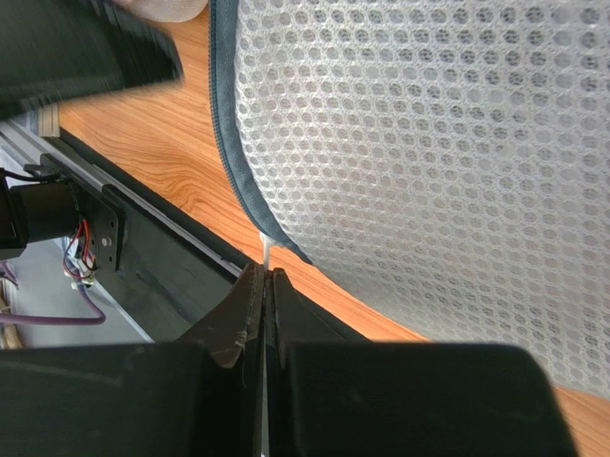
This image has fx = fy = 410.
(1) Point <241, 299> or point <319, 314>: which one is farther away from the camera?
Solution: point <319, 314>
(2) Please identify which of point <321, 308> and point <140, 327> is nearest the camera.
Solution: point <321, 308>
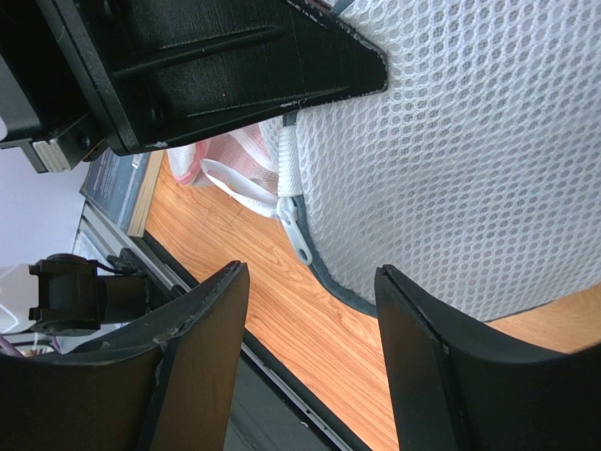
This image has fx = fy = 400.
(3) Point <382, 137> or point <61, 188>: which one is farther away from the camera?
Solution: point <61, 188>
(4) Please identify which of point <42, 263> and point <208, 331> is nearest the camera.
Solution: point <208, 331>
